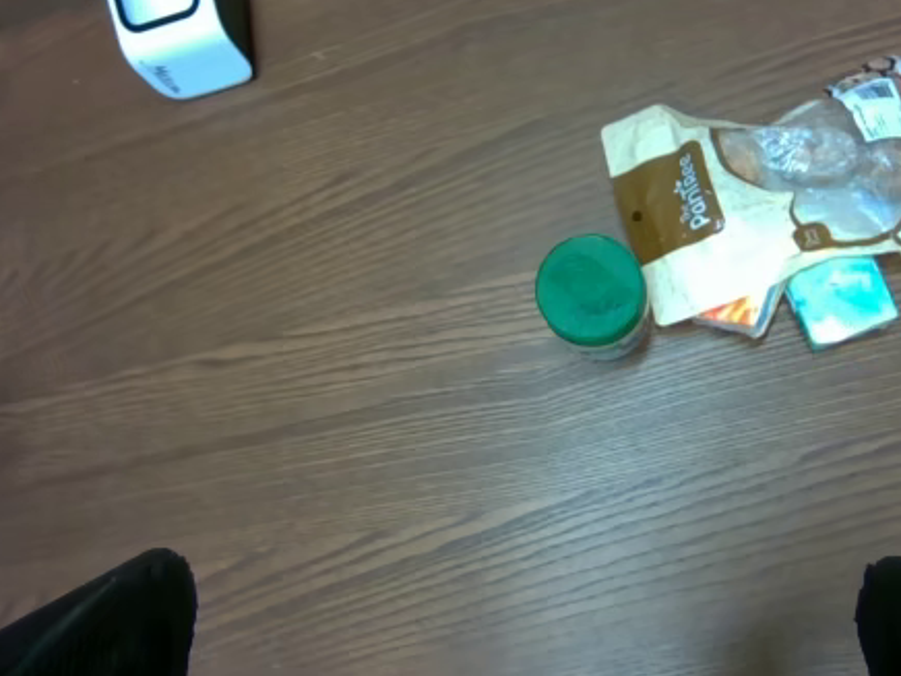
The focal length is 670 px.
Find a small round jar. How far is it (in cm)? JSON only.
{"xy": [592, 294], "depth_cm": 39.9}
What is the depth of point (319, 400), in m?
0.513
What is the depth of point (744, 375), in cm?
45.2
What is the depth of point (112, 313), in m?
0.566
